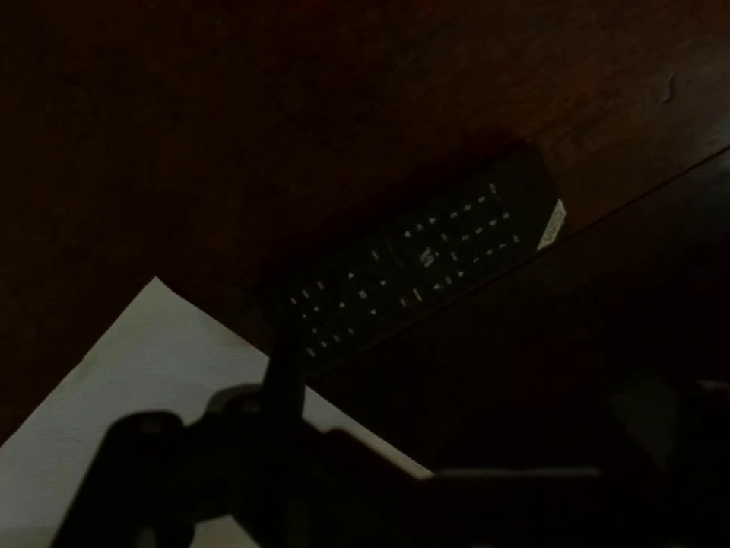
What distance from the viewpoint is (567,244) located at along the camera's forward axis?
0.32 meters

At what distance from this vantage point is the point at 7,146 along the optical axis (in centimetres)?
25.9

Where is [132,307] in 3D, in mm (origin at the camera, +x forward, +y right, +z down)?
(299, -126, 18)

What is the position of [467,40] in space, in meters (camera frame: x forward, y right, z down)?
(0.265, 0.048, -0.110)

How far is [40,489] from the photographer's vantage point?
0.34 meters

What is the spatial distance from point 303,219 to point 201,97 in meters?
0.08

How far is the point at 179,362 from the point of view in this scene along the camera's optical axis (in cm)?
31.7

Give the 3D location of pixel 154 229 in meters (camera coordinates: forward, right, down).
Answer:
(0.284, -0.108, -0.023)

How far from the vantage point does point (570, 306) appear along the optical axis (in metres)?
0.34

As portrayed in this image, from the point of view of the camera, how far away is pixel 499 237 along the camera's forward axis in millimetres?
282

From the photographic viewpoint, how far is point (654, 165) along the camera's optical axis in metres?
0.30

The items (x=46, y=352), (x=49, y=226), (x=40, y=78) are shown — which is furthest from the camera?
(x=46, y=352)

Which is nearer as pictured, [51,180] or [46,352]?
[51,180]

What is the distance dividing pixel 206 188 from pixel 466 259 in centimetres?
13.6

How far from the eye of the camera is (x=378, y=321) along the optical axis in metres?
0.29

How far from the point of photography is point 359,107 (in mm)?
272

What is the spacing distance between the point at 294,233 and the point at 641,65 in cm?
19.3

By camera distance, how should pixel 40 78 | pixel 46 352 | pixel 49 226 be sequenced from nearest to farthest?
pixel 40 78
pixel 49 226
pixel 46 352

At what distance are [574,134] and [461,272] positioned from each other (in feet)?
0.30

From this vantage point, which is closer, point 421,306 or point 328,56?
point 328,56

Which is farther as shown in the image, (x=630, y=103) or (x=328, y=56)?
(x=630, y=103)

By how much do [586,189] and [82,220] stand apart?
0.26 meters

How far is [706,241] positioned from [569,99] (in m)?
0.13
